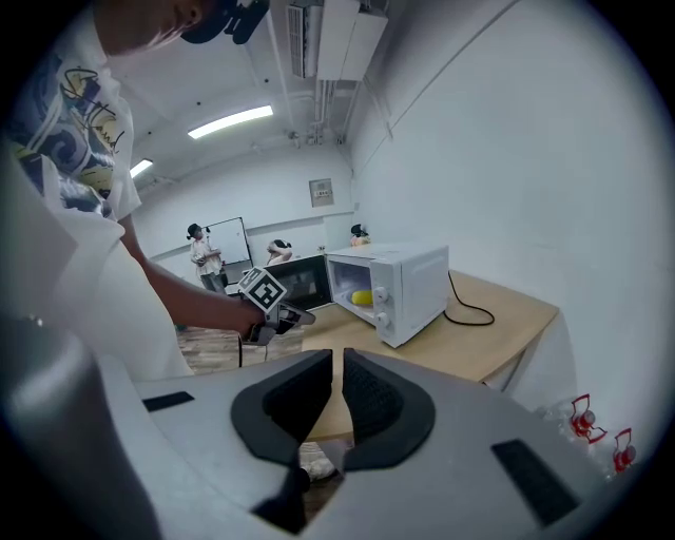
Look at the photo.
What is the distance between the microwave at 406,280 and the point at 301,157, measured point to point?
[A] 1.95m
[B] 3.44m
B
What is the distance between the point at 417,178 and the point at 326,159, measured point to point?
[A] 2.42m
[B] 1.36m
A
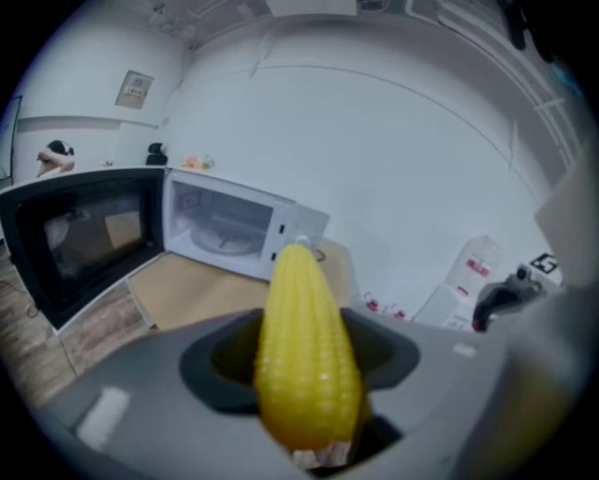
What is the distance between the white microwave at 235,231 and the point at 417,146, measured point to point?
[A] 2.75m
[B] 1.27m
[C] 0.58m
B
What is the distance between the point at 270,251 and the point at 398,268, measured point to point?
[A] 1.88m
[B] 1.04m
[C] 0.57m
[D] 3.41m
B
